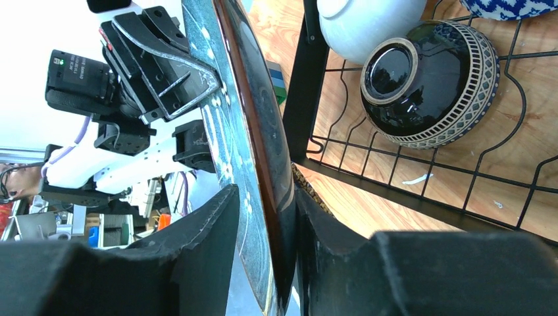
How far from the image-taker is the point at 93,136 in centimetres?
42.2

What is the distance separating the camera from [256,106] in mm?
99

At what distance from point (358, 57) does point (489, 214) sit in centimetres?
19.3

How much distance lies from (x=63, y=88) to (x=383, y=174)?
357mm

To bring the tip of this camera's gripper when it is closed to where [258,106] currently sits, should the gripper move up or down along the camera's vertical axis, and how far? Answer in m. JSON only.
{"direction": "up", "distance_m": 0.036}

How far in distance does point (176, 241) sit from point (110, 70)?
32.1cm

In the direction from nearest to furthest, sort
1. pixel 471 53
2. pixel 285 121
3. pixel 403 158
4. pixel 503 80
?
pixel 471 53
pixel 503 80
pixel 403 158
pixel 285 121

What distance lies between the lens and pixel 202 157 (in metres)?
0.479

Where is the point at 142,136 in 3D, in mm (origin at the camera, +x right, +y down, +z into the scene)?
(-184, -27, 387)

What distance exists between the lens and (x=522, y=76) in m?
0.222

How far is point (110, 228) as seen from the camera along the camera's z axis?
4.126 meters

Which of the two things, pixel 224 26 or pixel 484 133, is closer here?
pixel 224 26

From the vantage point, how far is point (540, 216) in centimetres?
20.4

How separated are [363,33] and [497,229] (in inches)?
8.07

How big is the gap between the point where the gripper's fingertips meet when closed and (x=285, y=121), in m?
0.230

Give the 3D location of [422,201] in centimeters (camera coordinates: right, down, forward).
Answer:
(13.9, 4.3, 26.8)

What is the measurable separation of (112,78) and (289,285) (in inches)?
12.61

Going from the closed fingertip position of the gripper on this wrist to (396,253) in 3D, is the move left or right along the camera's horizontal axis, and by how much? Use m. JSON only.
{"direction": "right", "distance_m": 0.020}

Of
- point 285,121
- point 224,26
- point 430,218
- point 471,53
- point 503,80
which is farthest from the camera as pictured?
point 285,121

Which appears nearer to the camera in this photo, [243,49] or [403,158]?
[243,49]

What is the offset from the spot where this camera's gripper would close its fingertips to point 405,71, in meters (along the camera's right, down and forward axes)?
(0.103, -0.082, 0.063)

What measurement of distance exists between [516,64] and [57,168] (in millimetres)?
620

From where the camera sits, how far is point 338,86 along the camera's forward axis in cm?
39.3

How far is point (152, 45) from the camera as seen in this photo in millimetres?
242

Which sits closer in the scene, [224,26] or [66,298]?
[66,298]

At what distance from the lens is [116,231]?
416.5 centimetres

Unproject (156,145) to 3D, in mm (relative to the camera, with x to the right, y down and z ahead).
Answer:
(-212, -19, 499)
